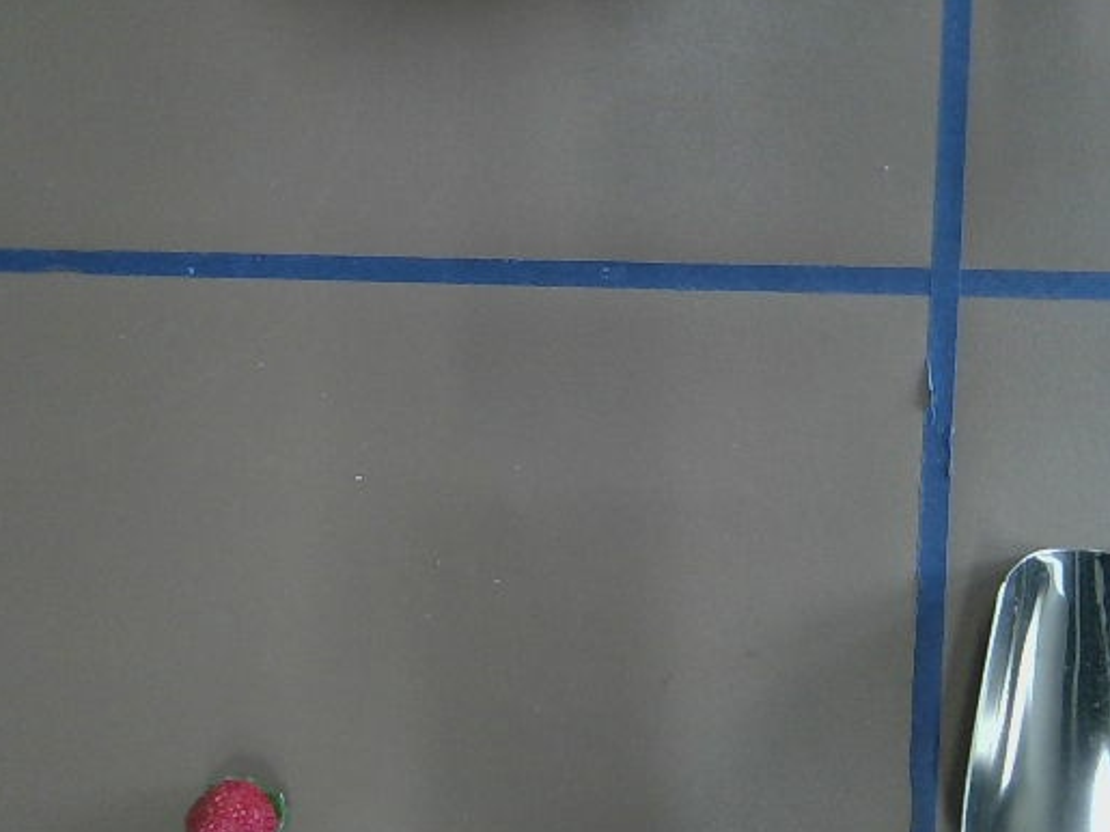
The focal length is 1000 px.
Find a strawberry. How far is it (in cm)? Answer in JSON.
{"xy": [236, 820], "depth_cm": 35.6}
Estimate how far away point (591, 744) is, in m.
0.37
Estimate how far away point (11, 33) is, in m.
0.41
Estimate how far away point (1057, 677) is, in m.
0.34
